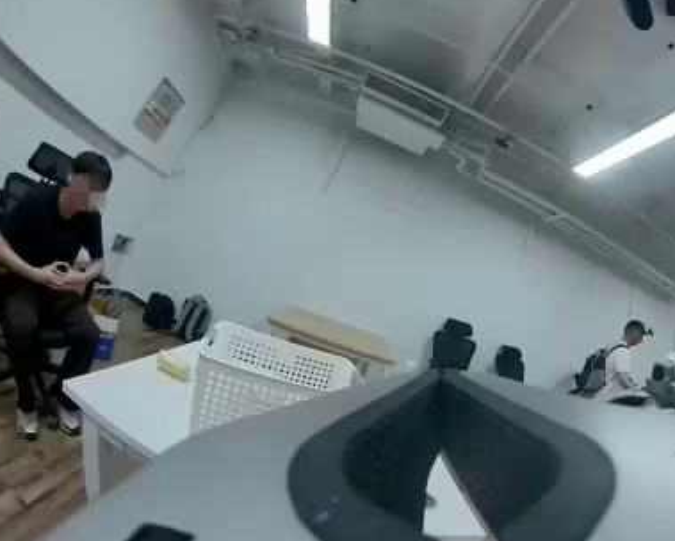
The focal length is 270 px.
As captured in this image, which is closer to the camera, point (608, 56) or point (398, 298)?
point (608, 56)

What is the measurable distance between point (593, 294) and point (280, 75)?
5424 millimetres

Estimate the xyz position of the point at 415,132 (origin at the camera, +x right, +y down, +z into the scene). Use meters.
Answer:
(0.741, -1.440, 2.493)

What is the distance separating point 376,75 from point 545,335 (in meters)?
3.746

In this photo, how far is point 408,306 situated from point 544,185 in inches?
95.58

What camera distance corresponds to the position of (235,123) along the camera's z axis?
10.408ft

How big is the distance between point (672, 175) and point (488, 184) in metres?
2.553

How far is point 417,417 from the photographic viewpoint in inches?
3.27

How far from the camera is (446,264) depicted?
116.77 inches

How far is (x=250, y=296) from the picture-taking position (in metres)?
3.060

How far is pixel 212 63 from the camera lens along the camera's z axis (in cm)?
270.3

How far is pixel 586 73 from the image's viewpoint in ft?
4.385

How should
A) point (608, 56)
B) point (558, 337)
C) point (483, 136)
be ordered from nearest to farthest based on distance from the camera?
point (608, 56), point (483, 136), point (558, 337)

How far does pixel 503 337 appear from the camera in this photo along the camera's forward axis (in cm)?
286.9

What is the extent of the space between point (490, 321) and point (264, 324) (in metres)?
2.610

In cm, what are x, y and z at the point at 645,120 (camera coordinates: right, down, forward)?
(294.8, -153.1, 125.3)

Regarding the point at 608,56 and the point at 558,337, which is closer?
the point at 608,56

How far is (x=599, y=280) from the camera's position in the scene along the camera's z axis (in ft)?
9.230

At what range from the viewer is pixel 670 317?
2.582 m

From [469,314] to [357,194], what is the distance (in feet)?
6.393

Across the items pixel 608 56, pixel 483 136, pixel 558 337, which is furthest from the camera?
pixel 558 337

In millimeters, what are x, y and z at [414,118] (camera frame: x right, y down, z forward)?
(684, -1530, 2367)

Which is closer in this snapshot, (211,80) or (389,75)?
(389,75)
